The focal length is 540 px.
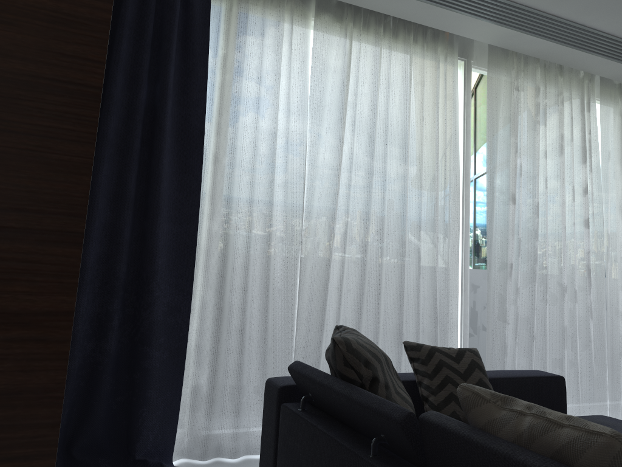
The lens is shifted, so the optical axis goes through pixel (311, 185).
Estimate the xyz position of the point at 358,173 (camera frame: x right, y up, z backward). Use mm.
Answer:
(289, 72, -3248)

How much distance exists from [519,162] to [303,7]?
5.92 ft

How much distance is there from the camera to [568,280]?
378cm

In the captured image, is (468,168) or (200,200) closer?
(200,200)

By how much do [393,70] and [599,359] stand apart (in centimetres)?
250

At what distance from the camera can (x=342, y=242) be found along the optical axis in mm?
3110

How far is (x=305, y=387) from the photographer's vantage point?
206 cm

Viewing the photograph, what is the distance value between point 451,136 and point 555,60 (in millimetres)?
1040

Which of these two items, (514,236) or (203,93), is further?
(514,236)

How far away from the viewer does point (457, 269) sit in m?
3.43

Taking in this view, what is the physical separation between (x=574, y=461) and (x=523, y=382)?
179 cm

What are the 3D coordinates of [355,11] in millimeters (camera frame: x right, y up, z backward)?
(282, 1100, -3389)

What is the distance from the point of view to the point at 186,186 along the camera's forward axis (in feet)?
8.93

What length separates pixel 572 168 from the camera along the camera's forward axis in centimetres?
389

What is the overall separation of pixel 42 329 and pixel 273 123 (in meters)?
2.15

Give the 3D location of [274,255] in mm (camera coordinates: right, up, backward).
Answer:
(-203, -383, -2962)

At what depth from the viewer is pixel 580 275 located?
3.83m

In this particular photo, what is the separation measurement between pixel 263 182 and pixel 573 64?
2.51 m

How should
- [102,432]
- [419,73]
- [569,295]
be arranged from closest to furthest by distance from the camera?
[102,432] → [419,73] → [569,295]

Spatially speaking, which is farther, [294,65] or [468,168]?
[468,168]

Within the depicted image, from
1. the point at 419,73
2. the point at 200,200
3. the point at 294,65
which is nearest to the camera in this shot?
the point at 200,200

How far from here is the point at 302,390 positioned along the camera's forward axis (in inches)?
83.8

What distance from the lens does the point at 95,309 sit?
8.14 ft
